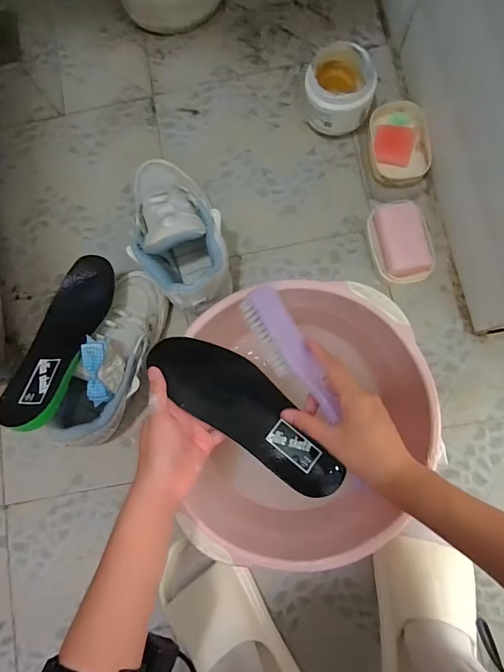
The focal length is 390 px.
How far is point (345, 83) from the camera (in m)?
0.542
